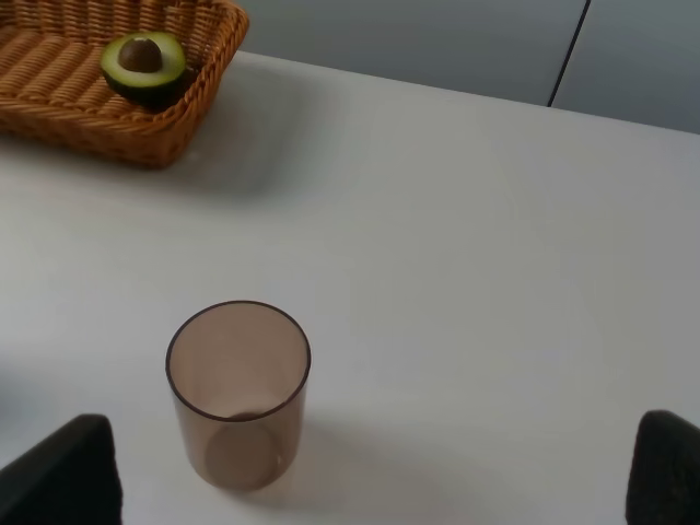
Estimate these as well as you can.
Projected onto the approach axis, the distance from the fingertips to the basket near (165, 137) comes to 0.389 m.
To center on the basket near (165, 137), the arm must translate left.
